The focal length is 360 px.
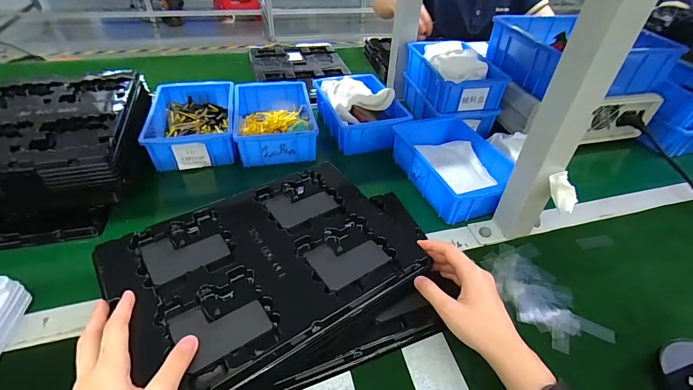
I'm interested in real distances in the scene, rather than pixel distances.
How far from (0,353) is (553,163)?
0.625 metres

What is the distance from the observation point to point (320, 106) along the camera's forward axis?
2.404 feet

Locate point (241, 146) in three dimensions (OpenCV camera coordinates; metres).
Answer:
(-0.169, -0.078, 0.586)

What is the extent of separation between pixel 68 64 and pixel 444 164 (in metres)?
0.906

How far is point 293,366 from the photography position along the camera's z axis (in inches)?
13.35

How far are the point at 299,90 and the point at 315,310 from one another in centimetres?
52.0

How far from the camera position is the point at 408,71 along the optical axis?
30.45 inches

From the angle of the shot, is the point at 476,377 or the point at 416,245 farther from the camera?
the point at 416,245

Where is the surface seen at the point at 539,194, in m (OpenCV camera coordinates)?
(0.245, -0.001, 0.438)

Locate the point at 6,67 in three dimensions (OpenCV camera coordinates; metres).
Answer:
(-0.755, -0.283, 0.838)

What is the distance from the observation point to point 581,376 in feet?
1.187

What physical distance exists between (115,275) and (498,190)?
47.6 cm

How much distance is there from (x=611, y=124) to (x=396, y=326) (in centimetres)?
64.6

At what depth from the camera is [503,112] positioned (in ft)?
2.301

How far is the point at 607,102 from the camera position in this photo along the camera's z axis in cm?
66.6

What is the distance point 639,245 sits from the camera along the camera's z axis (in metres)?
0.516

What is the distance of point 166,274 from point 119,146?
0.261m

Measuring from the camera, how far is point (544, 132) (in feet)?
1.315

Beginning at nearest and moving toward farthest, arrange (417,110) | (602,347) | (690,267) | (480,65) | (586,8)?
(586,8) < (602,347) < (690,267) < (480,65) < (417,110)

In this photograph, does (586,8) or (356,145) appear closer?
(586,8)

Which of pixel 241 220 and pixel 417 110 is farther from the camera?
pixel 417 110

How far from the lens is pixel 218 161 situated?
610 millimetres

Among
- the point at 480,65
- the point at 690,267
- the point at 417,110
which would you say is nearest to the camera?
the point at 690,267
